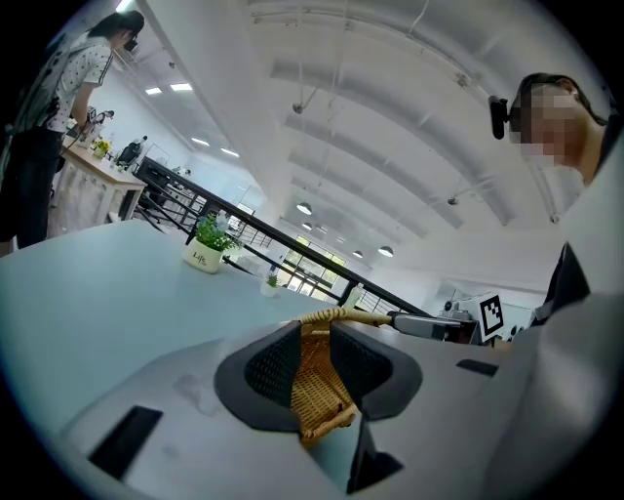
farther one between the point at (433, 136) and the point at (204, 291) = the point at (433, 136)
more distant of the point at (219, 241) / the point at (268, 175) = the point at (268, 175)
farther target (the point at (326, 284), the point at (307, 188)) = the point at (326, 284)
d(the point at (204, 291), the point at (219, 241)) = 0.6 ft
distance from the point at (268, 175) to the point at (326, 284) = 16.7 ft
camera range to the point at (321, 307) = 2.5 ft
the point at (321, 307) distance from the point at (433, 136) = 10.1 ft
